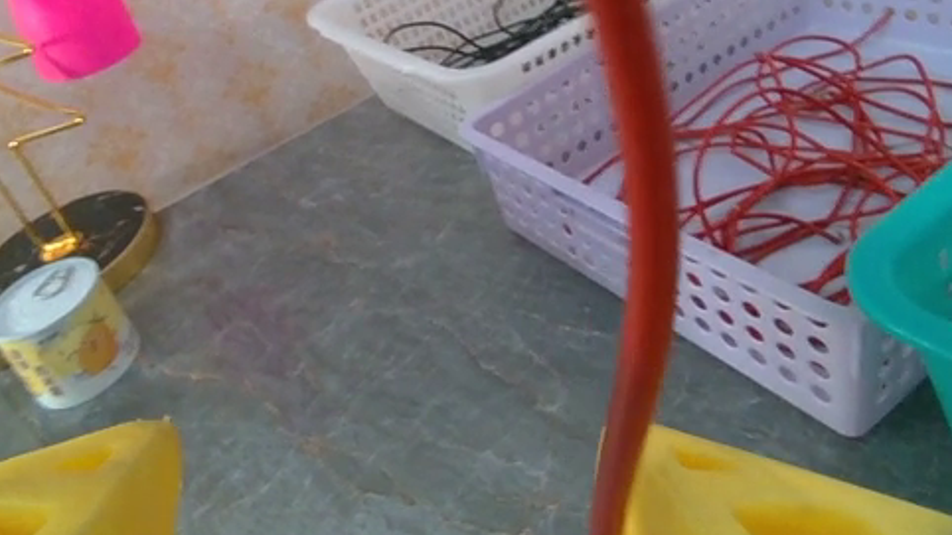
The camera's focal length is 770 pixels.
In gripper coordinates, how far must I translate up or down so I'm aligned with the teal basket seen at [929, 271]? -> Down by 77 millimetres.
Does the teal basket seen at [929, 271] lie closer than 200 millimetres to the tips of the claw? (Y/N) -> N.
